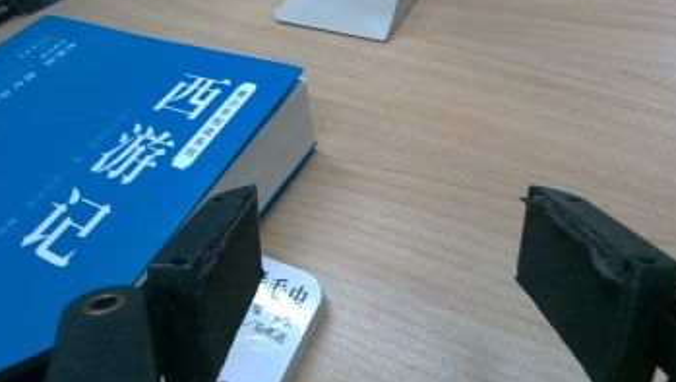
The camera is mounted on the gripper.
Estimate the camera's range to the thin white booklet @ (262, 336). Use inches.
Close to 5.6 in.
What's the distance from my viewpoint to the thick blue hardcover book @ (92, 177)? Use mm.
Roughly 150 mm from the viewpoint.
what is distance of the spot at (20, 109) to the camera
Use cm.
The camera is 18.2 cm from the spot at (20, 109).
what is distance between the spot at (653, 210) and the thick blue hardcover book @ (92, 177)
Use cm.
It's about 21.1 cm.
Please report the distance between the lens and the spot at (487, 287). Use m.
About 0.152 m.
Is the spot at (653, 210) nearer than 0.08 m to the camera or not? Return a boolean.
False
